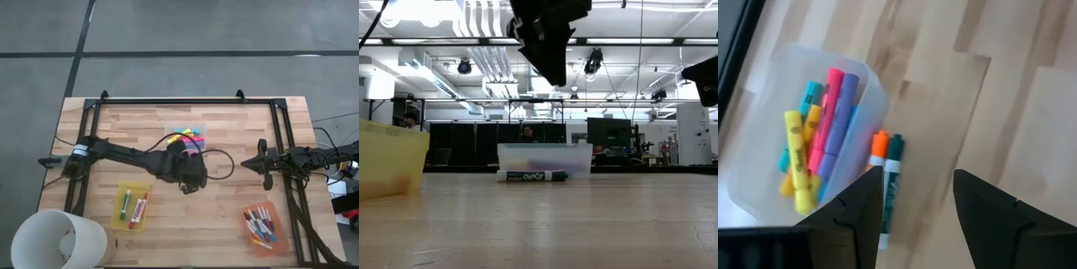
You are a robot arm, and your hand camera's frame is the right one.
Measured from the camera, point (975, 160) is 0.244 metres away.
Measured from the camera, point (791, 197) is 0.299 metres away.
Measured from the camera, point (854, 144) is 0.239 metres away.
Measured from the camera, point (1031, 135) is 0.231 metres away.
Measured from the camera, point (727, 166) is 0.366 metres away.
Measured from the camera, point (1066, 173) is 0.216 metres away.
